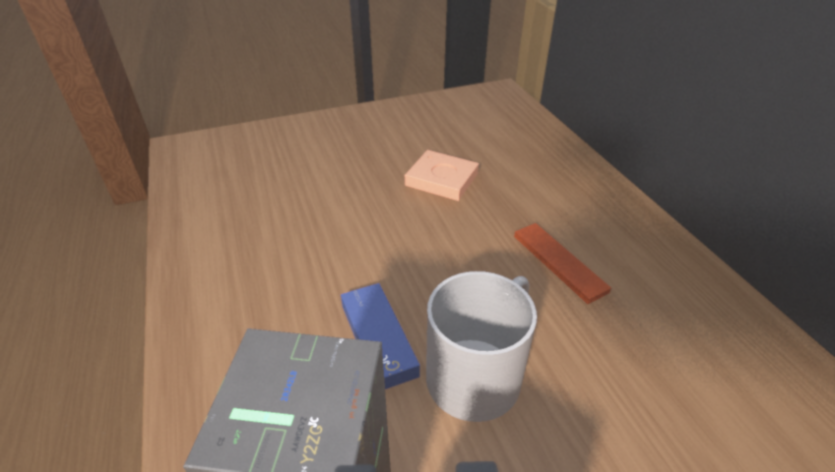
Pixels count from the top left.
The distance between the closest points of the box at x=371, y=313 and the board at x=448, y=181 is 19 centimetres.
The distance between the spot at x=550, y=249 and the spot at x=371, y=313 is 22 centimetres.
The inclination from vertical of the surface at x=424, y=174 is 89°.
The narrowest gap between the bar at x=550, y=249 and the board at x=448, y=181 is 9 centimetres.
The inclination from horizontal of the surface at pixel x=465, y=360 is 90°.
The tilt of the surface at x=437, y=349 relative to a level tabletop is 90°.
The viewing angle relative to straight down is 49°.
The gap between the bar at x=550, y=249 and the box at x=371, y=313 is 18 centimetres.
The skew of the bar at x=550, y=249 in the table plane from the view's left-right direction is 60°.
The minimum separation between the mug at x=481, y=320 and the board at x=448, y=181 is 21 centimetres.
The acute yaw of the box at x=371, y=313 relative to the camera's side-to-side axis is 67°.
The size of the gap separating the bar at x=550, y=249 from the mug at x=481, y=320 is 9 centimetres.
